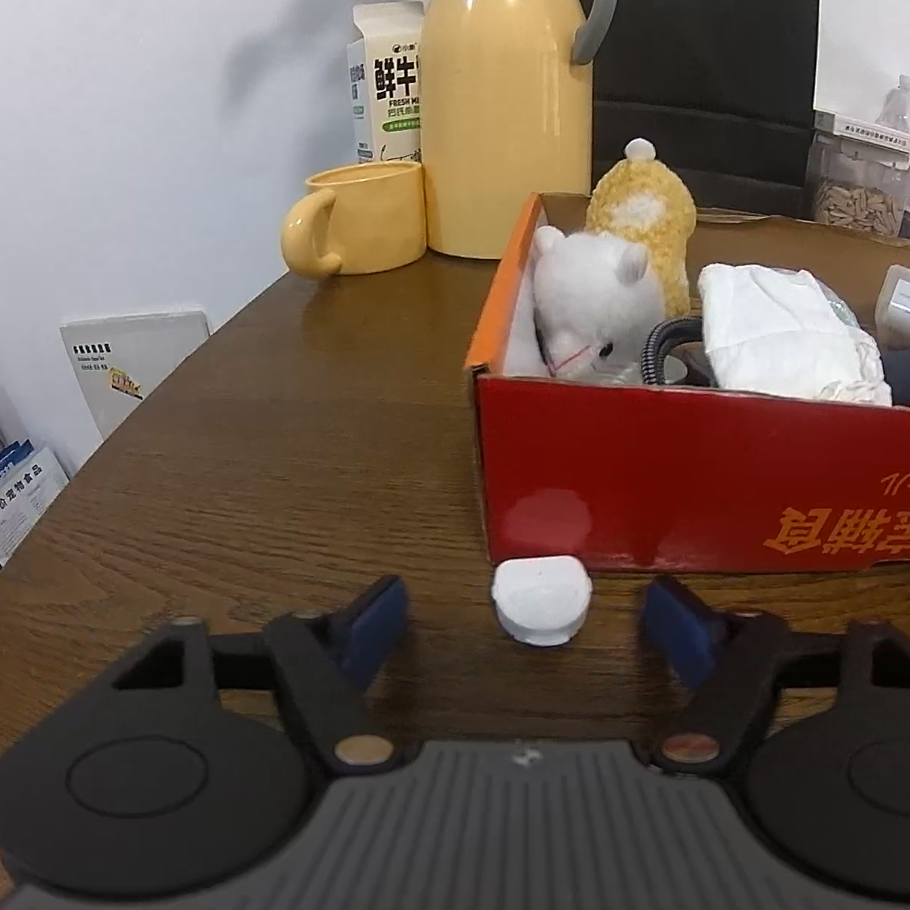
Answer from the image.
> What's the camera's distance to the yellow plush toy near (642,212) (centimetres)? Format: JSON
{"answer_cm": 24.6}
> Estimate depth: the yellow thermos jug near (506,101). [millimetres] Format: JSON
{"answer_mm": 343}
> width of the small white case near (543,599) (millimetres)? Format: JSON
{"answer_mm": 27}
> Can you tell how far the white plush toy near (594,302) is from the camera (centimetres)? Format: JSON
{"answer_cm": 20.4}
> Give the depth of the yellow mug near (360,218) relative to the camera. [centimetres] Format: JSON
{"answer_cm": 37.7}
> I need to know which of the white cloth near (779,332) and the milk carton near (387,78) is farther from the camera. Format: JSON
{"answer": "milk carton"}
